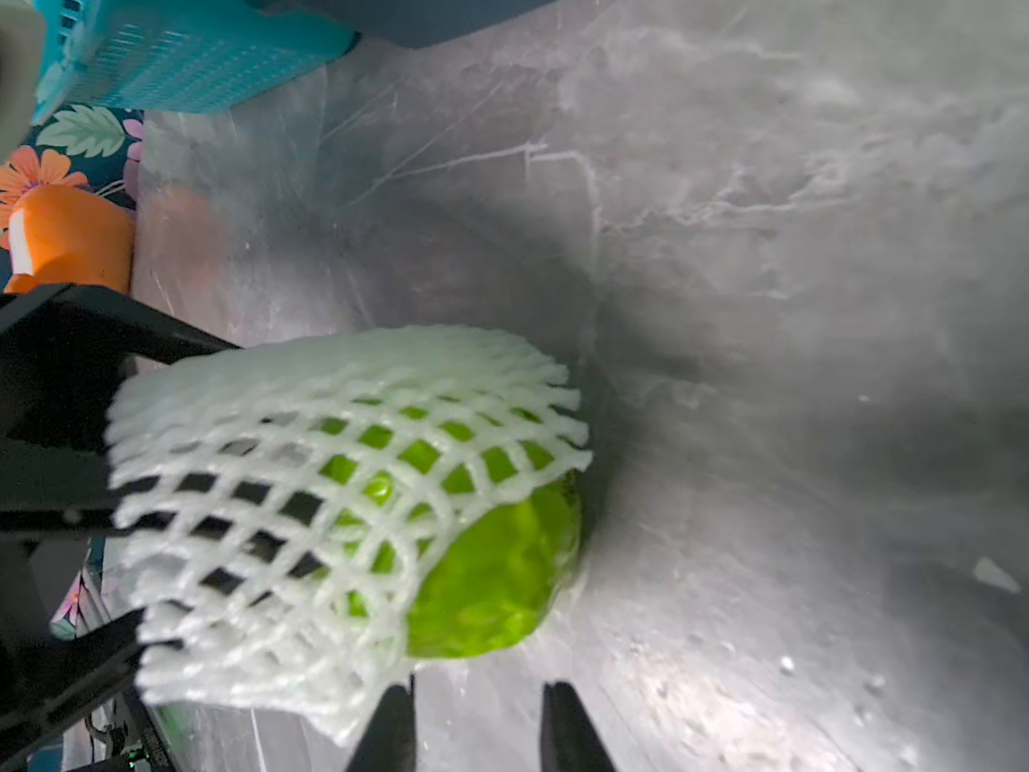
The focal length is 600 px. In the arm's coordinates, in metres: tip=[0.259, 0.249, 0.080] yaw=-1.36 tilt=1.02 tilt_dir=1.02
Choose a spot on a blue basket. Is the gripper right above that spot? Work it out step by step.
Blue basket: at (160, 41)
Going straight down, the gripper lands at: (699, 641)
Gap right in the image ≈ -0.170 m
Gap up in the image ≈ 0.198 m
Image right, in the arm's axes = (cos(yaw), sin(yaw)) = (cos(-1.36), sin(-1.36)) = (0.209, -0.978)
Image up, in the arm's axes = (-sin(yaw), cos(yaw)) = (0.978, 0.209)
Move = gap right × image right + gap up × image up = -0.170 × (0.209, -0.978) + 0.198 × (0.978, 0.209) = (0.158, 0.208) m
Goal = tip + move = (0.259, 0.249) + (0.158, 0.208) = (0.417, 0.457) m
Length of the move = √(0.158² + 0.208²) = 0.261 m
Lined up (within 0.02 m)? 0.261 ≥ 0.02, so no
